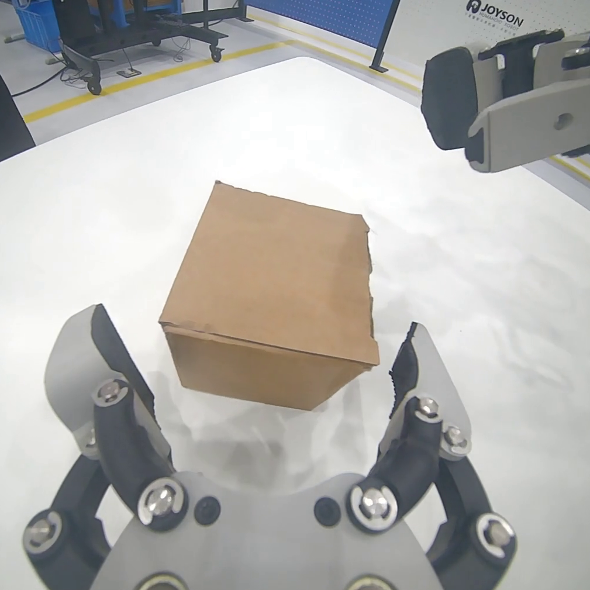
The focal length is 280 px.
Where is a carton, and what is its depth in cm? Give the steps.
Position in the image: (269, 291)
Opposite edges: (175, 278), (373, 325)
Apparent size = sqrt((373 - 175)**2 + (325 - 278)**2) = 204 px
True size ~ 7.8 cm
Distance from the camera = focal length * true size / apparent size = 280 * 7.8 / 204 = 10.7 cm
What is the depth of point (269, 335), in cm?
10.0
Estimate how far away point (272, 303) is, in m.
0.11
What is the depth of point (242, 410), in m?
0.16
